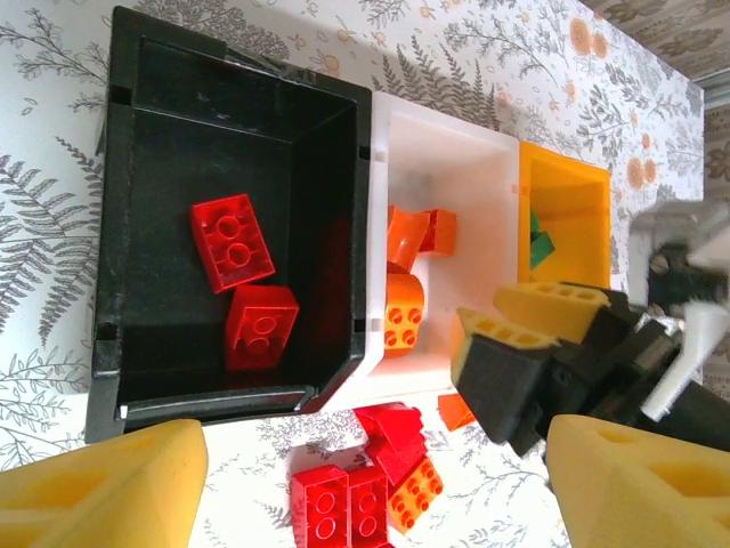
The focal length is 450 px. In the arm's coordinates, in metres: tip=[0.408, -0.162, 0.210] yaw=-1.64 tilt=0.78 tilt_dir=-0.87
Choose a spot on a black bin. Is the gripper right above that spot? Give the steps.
Black bin: at (228, 126)
Spot straight below the gripper: (180, 356)
Gap right in the picture ≈ 0.023 m
Gap up in the picture ≈ 0.134 m
Picture right, in the arm's axes = (cos(yaw), sin(yaw)) = (cos(-1.64), sin(-1.64)) = (-0.069, -0.998)
Picture up, in the arm's axes = (-sin(yaw), cos(yaw)) = (0.998, -0.069)
Move = gap right · picture right + gap up · picture up = 0.023 · (-0.069, -0.998) + 0.134 · (0.998, -0.069) = (0.132, -0.032) m
Target = tip + move = (0.408, -0.162) + (0.132, -0.032) = (0.540, -0.194) m
Distance to move = √(0.132² + (-0.032)²) = 0.136 m
Lined up (within 0.02 m)? 0.136 ≥ 0.02, so no
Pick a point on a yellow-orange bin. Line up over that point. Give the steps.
Yellow-orange bin: at (566, 206)
Spot straight below the gripper: (180, 356)
Gap right in the picture ≈ 0.303 m
Gap up in the picture ≈ 0.109 m
Picture right, in the arm's axes = (cos(yaw), sin(yaw)) = (cos(-1.64), sin(-1.64)) = (-0.069, -0.998)
Picture up, in the arm's axes = (-sin(yaw), cos(yaw)) = (0.998, -0.069)
Move = gap right · picture right + gap up · picture up = 0.303 · (-0.069, -0.998) + 0.109 · (0.998, -0.069) = (0.088, -0.310) m
Target = tip + move = (0.408, -0.162) + (0.088, -0.310) = (0.496, -0.472) m
Distance to move = √(0.088² + (-0.310)²) = 0.322 m
Lined up already (within 0.02 m)? 0.322 ≥ 0.02, so no
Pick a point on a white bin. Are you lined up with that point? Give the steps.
White bin: at (445, 154)
Spot straight below the gripper: (180, 356)
Gap right in the picture ≈ 0.159 m
Gap up in the picture ≈ 0.128 m
Picture right, in the arm's axes = (cos(yaw), sin(yaw)) = (cos(-1.64), sin(-1.64)) = (-0.069, -0.998)
Picture up, in the arm's axes = (-sin(yaw), cos(yaw)) = (0.998, -0.069)
Move = gap right · picture right + gap up · picture up = 0.159 · (-0.069, -0.998) + 0.128 · (0.998, -0.069) = (0.117, -0.168) m
Target = tip + move = (0.408, -0.162) + (0.117, -0.168) = (0.525, -0.330) m
Distance to move = √(0.117² + (-0.168)²) = 0.205 m
Lined up (within 0.02 m)? 0.205 ≥ 0.02, so no
